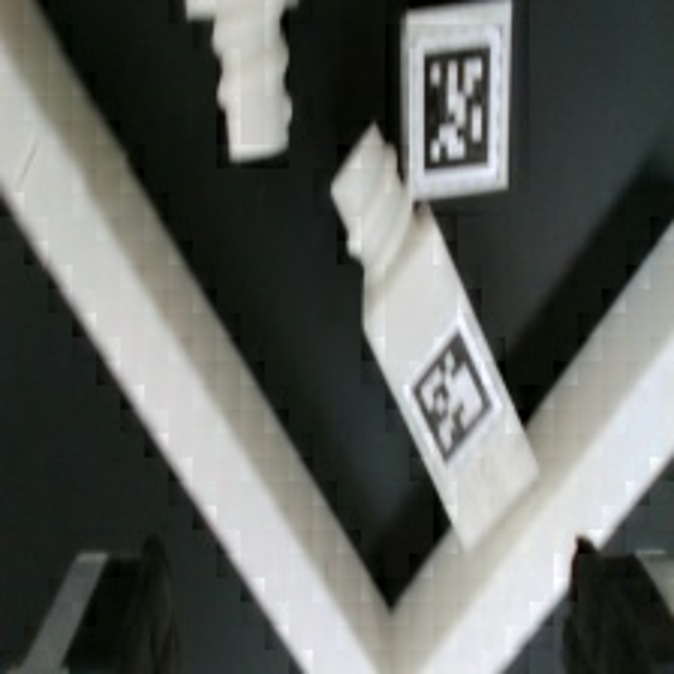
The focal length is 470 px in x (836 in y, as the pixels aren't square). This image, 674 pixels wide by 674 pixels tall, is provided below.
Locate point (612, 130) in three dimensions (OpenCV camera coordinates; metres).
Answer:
(0.097, -0.041, 0.171)

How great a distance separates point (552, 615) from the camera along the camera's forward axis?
0.206m

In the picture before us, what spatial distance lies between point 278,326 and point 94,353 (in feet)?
0.252

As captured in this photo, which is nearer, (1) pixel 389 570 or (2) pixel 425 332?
(2) pixel 425 332

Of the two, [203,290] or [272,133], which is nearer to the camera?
[272,133]

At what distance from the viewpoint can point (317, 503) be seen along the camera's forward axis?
7.71 inches

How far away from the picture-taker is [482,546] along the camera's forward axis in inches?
7.02

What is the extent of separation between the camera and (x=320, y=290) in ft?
0.616

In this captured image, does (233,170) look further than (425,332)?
Yes

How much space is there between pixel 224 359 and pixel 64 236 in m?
0.058

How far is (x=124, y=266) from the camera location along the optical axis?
15.8cm

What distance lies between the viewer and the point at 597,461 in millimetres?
159

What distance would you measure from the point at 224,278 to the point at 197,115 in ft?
0.118

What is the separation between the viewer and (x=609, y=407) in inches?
6.26

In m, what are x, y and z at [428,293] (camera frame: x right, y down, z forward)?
(0.028, -0.007, 0.155)

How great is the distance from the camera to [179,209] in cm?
18.6

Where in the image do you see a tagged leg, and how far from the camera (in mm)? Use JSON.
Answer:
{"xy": [440, 374], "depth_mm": 160}

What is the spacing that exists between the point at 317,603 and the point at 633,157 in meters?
0.147
